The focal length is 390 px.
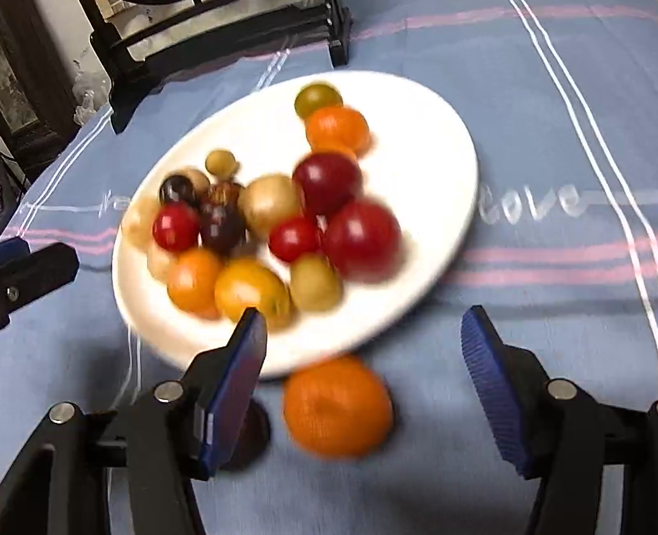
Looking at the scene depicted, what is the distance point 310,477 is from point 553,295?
0.478ft

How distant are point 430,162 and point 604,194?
0.113 metres

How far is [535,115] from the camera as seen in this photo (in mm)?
239

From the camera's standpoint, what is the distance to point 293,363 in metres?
0.166

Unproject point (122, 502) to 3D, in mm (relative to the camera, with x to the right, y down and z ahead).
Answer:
(-124, 143, 177)

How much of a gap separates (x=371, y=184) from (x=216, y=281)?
118mm

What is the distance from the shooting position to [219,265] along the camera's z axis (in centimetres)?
21.7

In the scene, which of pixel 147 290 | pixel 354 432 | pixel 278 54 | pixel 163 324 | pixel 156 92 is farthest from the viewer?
pixel 156 92

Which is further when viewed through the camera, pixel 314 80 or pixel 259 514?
pixel 314 80

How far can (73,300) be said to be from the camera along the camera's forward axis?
0.290 meters

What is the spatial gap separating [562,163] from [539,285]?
0.299ft

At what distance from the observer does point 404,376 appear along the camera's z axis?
17.8cm

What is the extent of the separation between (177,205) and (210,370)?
150 millimetres

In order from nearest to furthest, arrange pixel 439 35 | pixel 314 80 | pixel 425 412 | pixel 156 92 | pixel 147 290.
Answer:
pixel 425 412
pixel 147 290
pixel 314 80
pixel 439 35
pixel 156 92

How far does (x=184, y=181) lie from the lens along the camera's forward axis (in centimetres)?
24.8

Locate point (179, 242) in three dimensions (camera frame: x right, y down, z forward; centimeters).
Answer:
(-8.7, -1.2, 21.3)

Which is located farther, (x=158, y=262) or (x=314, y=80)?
(x=314, y=80)

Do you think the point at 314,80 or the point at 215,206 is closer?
the point at 215,206

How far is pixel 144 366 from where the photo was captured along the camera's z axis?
22.7 centimetres

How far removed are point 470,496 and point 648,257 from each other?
148mm

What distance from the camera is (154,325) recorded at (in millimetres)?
215

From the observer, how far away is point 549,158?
21.4 cm

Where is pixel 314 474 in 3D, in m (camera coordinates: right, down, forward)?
(-0.009, 0.098, 0.165)
